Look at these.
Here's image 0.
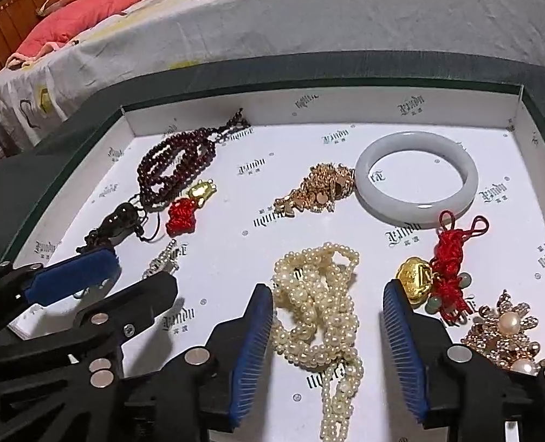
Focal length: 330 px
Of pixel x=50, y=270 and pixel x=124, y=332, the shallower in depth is pixel x=124, y=332.
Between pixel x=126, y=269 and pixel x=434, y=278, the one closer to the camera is pixel x=434, y=278.
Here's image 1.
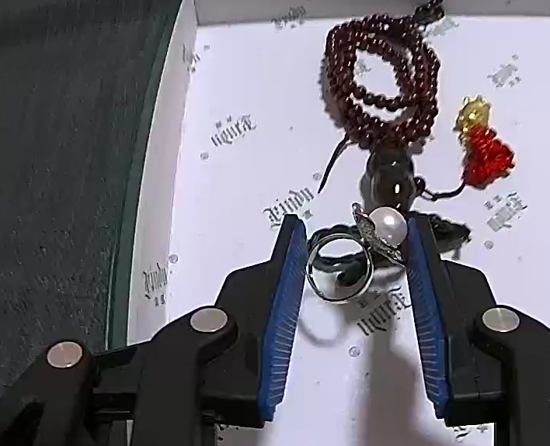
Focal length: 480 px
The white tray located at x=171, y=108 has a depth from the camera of 176 mm.
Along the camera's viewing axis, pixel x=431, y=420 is 126 mm out.
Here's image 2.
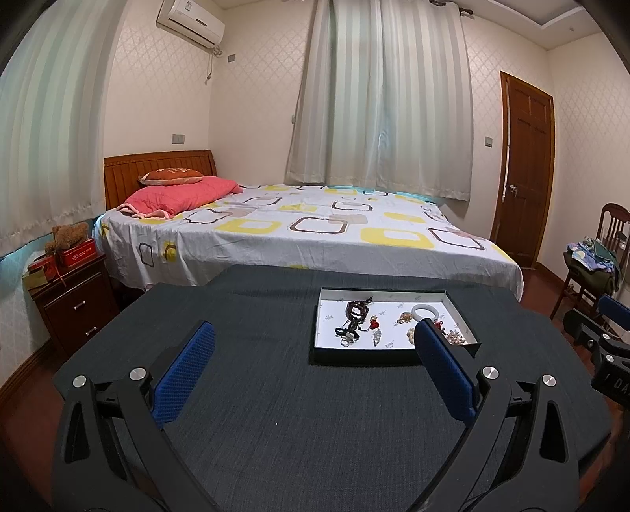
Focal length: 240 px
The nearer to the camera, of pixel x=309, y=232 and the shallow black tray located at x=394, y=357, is the shallow black tray located at x=394, y=357.
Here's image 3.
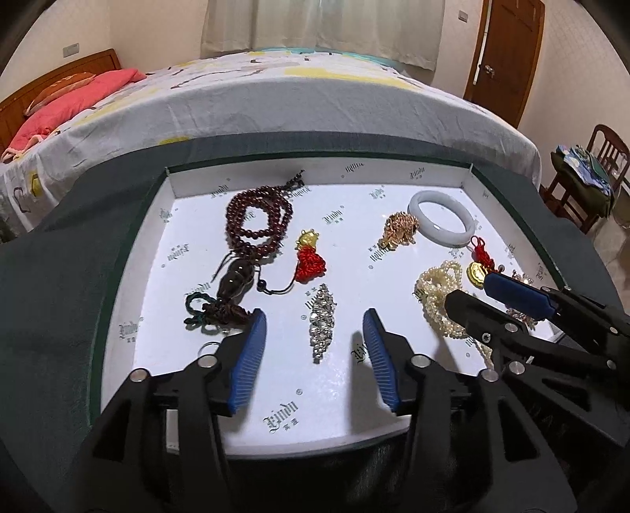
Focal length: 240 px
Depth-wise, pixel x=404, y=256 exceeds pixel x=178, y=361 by 61 mm.
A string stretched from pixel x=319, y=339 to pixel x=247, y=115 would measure 359 mm.
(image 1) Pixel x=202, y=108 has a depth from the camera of 193 mm.
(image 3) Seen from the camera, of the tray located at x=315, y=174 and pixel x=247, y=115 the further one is pixel x=247, y=115.
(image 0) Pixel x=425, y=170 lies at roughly 172 mm from the camera.
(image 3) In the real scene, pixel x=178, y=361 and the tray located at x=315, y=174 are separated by 185 mm, point to point.
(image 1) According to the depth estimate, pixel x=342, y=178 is 171 mm from the camera.
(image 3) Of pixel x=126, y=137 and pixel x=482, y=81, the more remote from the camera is pixel x=482, y=81.
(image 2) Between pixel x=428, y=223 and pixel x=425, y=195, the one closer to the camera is pixel x=428, y=223.
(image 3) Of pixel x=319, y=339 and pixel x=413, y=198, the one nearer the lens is pixel x=319, y=339.
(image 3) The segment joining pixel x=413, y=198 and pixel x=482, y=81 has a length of 2176 mm.
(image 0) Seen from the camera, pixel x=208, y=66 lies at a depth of 411 mm.
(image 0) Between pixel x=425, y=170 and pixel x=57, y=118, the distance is 885 mm.
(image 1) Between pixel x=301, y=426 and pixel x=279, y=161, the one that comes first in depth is pixel x=301, y=426.
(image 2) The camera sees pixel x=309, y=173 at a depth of 2046 mm.
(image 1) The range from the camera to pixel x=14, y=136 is 197 mm.
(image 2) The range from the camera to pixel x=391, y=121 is 1736 mm.
